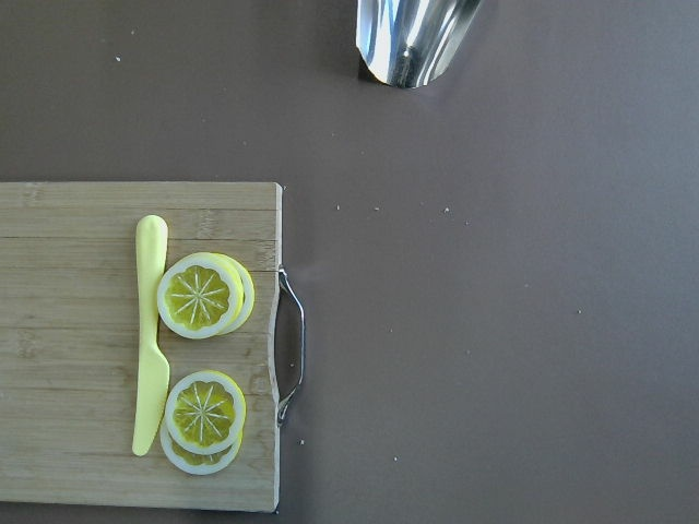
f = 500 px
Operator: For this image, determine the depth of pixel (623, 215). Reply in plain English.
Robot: Maybe 14.5in.
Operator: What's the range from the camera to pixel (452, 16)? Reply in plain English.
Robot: The depth is 13.9in.
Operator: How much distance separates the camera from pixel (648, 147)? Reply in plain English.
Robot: 14.5in, roughly.
